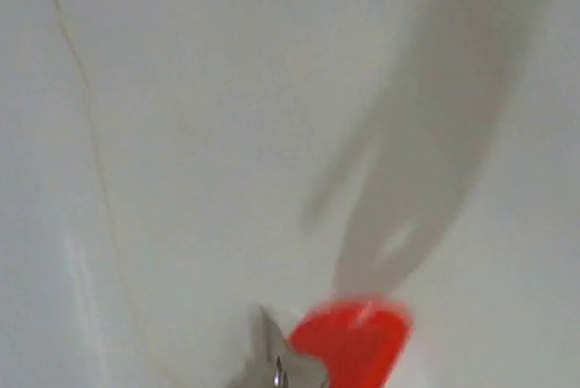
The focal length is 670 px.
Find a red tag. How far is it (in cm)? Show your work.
Position in the image: (357, 334)
Opposite edges: (292, 333), (386, 380)
Span in the image = √((386 - 292)² + (380 - 333)²) = 105 px
Actual span ≈ 2.2 cm
Depth = focal length · actual span / span in the image = 670 · 2.2 / 105 = 14.0 cm
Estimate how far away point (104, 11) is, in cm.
17.3
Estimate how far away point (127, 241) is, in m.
0.154
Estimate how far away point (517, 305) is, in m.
0.137
